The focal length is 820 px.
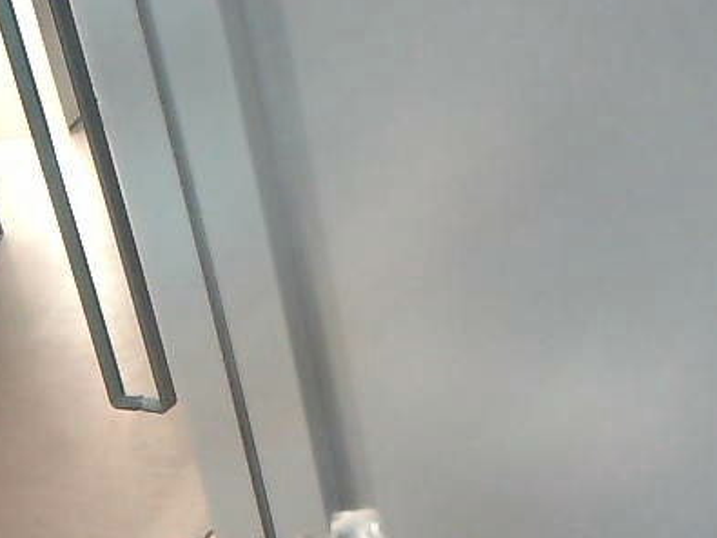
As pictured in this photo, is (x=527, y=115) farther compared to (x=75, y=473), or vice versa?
(x=75, y=473)

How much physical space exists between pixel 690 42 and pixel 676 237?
0.05 meters

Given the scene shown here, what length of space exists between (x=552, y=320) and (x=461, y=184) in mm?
51

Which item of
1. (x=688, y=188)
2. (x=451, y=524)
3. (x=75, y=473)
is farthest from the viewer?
(x=75, y=473)

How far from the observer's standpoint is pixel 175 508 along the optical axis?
1.97 metres

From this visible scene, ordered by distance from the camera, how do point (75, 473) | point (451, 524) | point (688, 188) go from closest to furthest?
point (688, 188) < point (451, 524) < point (75, 473)

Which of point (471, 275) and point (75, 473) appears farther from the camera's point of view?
point (75, 473)

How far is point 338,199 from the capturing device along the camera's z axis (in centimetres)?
26.4

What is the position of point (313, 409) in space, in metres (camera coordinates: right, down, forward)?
(-0.016, 0.050, 0.297)

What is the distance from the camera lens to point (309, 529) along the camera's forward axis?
0.32 metres

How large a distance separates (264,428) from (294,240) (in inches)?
2.92

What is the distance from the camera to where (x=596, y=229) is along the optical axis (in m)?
0.24

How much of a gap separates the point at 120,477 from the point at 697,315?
2.07 m

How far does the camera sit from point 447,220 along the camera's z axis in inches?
9.96

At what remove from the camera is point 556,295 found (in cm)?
24.9

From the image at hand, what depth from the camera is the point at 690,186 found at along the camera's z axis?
22.1 centimetres

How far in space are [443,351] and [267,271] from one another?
2.56 inches

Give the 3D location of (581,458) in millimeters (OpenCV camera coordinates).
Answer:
(72, 61, 267)

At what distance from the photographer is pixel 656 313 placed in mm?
239

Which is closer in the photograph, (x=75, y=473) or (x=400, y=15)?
(x=400, y=15)

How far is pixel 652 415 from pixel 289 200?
5.22 inches

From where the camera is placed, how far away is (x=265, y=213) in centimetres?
27.3

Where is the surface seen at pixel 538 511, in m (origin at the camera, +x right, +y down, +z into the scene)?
(0.061, 0.082, 0.282)
